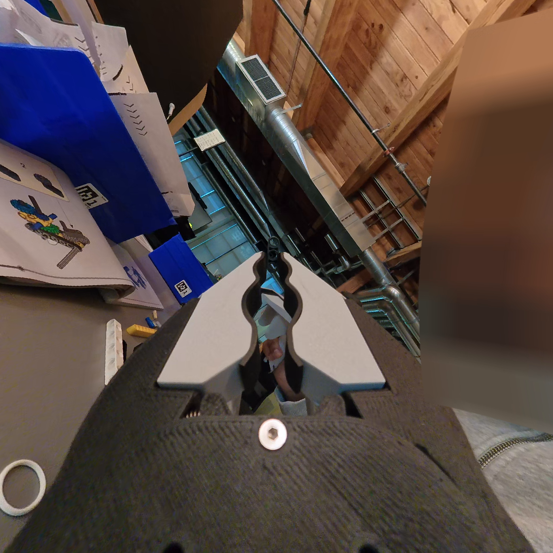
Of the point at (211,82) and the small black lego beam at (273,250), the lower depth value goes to the small black lego beam at (273,250).
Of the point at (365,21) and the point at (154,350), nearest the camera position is the point at (154,350).
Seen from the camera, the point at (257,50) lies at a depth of 11 feet.
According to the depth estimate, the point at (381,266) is 10 feet from the camera.
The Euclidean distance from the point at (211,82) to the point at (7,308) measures 21 feet.
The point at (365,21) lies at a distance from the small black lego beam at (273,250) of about 11 feet.
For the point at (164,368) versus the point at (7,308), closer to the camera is the point at (164,368).
